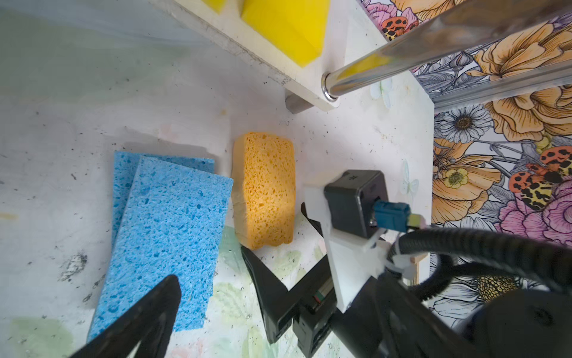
Are the gripper fingertips closer than 18 cm to the blue sponge at <169, 233>? Format: JSON
=> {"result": true}
